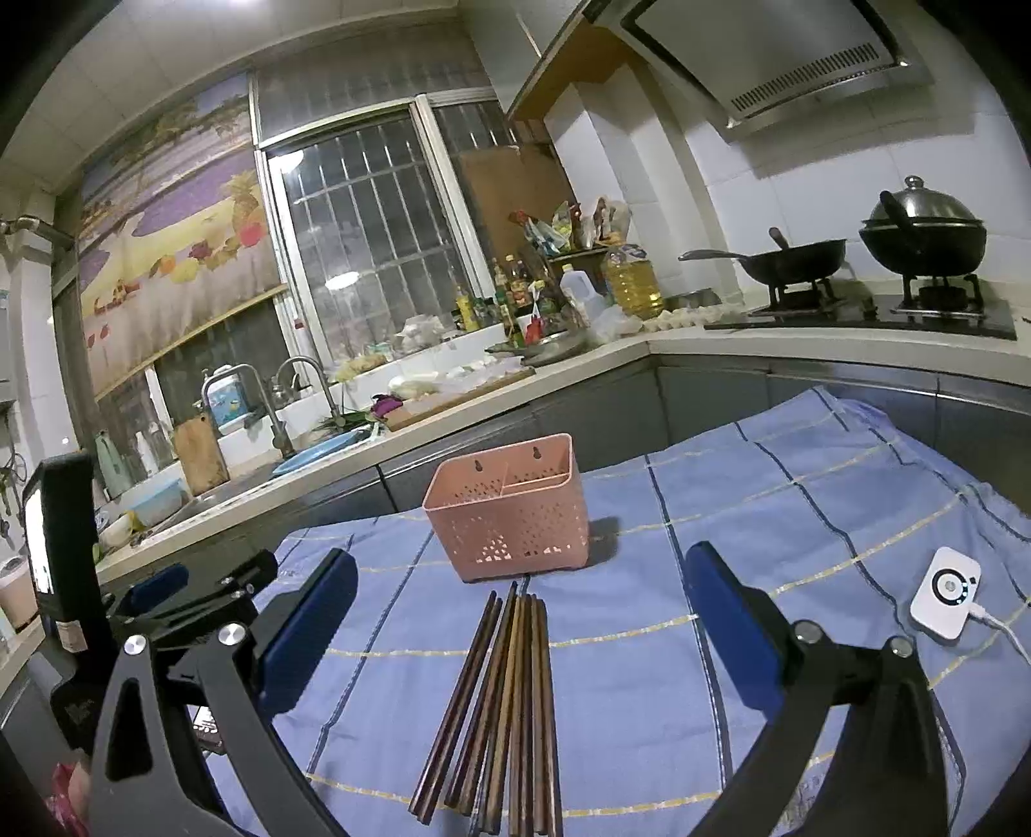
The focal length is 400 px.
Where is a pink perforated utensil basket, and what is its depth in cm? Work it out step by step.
Position in the image: (513, 508)
Edge pixels: (433, 529), (584, 498)
Size in pixels = √((584 − 433)² + (529 − 498)²) = 154 px
True size ≈ 16.4 cm
Distance = focal length × true size ÷ size in pixels = 400 × 16.4 ÷ 154 = 42.6 cm
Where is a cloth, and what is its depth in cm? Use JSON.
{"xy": [772, 515], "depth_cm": 35.5}
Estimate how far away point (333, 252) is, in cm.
137.5
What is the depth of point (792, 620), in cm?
23.3
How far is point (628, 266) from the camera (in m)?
1.132
